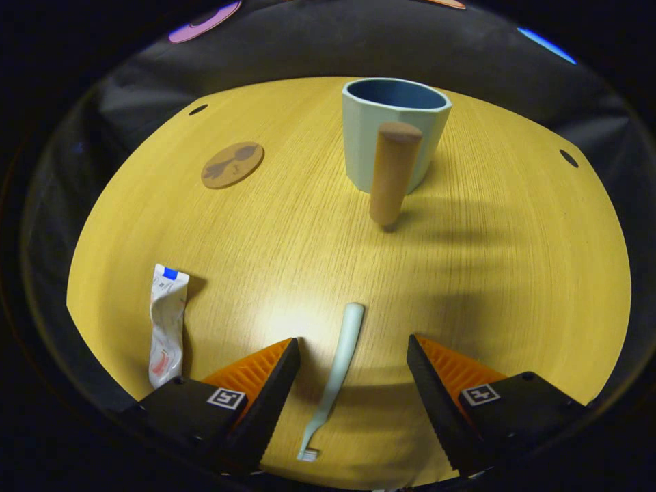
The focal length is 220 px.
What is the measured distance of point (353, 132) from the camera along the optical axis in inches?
5.47

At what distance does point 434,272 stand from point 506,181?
171 mm

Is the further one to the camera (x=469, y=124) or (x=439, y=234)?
(x=469, y=124)

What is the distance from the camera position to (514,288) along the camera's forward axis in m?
0.137

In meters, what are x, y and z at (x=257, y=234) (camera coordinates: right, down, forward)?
(-0.063, -0.011, 0.186)

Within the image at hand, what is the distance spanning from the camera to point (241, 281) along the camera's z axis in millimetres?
170

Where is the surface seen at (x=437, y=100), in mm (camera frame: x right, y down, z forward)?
(80, -132, 118)

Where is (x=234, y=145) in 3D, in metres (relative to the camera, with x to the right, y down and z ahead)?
(-0.129, -0.150, 0.244)

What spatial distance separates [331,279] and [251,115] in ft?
1.082

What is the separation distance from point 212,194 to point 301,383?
0.737ft

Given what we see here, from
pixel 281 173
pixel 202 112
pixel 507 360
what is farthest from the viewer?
pixel 202 112

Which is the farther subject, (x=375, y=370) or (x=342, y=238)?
(x=342, y=238)

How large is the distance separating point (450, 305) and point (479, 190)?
14.1 cm

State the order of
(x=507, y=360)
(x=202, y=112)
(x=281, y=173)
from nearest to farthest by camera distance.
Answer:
1. (x=507, y=360)
2. (x=281, y=173)
3. (x=202, y=112)

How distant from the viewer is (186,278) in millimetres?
156

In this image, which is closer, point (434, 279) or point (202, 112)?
point (434, 279)

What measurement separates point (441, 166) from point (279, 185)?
0.563 ft

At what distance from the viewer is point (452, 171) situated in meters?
0.195

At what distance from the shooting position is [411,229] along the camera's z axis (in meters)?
0.172

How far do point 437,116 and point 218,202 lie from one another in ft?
0.706

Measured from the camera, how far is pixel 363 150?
0.146 m

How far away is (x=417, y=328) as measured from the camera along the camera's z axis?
0.456 feet

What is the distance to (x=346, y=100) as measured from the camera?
119 millimetres
